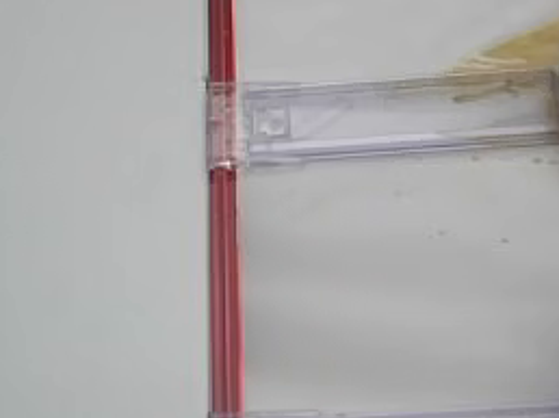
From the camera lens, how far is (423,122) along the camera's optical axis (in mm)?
408

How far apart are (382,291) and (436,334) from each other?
2.4cm

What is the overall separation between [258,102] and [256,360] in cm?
11.1

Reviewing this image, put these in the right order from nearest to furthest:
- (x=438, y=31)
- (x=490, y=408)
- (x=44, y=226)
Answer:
1. (x=490, y=408)
2. (x=44, y=226)
3. (x=438, y=31)

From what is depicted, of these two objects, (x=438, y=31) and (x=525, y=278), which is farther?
(x=438, y=31)

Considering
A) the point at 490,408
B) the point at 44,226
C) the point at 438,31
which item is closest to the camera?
the point at 490,408

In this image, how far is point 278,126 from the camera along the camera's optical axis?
40.9 centimetres

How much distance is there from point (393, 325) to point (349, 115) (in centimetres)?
9.1

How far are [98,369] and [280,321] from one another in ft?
0.207

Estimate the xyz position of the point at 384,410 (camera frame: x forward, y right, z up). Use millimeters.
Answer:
(343, 34, -65)

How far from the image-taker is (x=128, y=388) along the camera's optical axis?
0.349 meters

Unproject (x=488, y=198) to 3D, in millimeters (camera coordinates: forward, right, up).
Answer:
(386, 76, 4)

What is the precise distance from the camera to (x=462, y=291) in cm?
36.6

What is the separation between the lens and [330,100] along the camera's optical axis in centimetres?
41.5

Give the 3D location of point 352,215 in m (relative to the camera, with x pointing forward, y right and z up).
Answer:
(0.385, 0.026, -0.002)

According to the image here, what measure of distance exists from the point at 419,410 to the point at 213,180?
114 millimetres

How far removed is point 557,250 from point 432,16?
120 mm

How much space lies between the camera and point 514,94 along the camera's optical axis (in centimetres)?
41.1

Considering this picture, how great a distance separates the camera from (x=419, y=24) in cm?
43.6

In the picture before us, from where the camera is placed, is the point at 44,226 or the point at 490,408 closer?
the point at 490,408

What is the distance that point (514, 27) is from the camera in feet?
1.417

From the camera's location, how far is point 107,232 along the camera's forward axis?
383 millimetres
